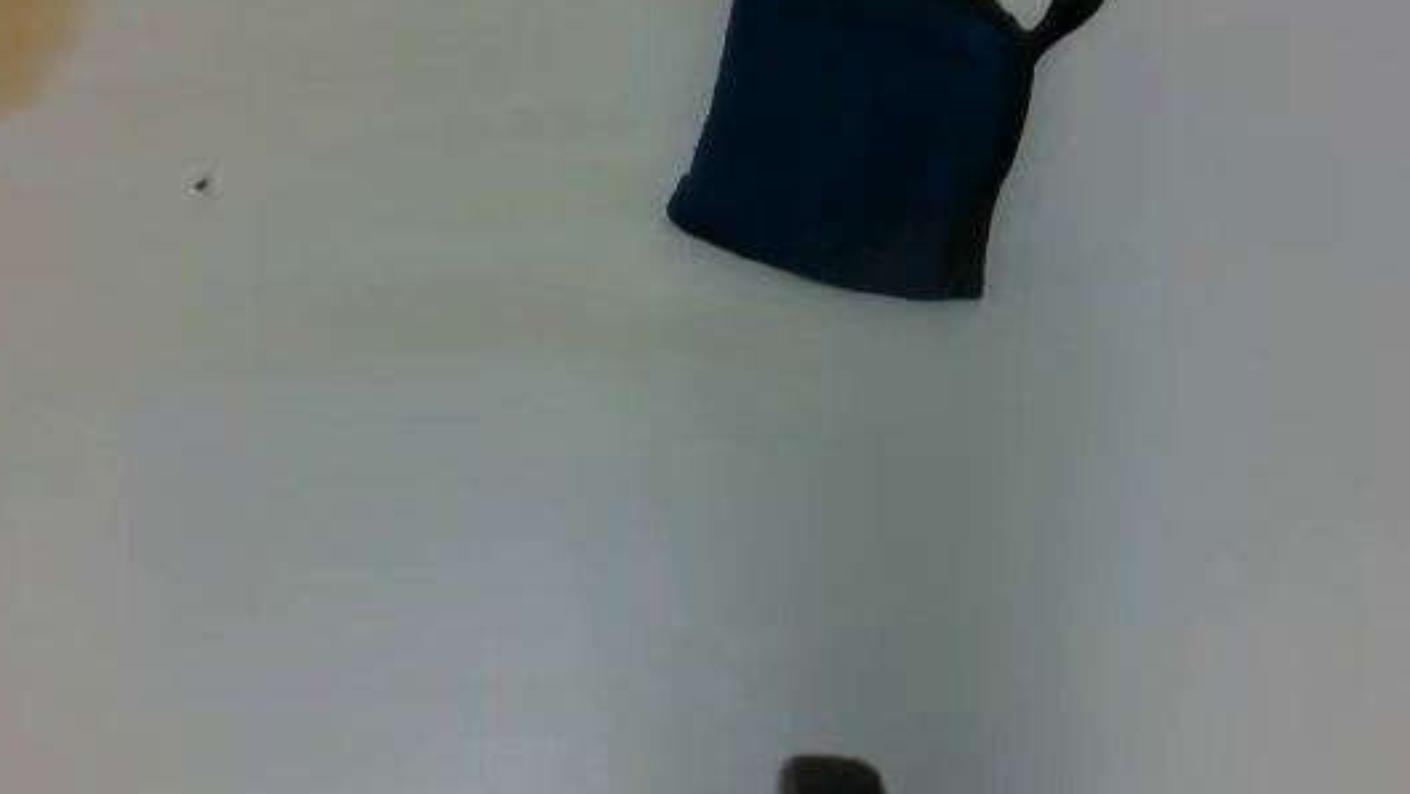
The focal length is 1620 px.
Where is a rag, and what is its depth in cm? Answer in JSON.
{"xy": [864, 113], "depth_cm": 55.2}
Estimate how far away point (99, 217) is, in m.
0.536
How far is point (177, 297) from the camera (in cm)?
52.9
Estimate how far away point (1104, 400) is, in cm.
53.0
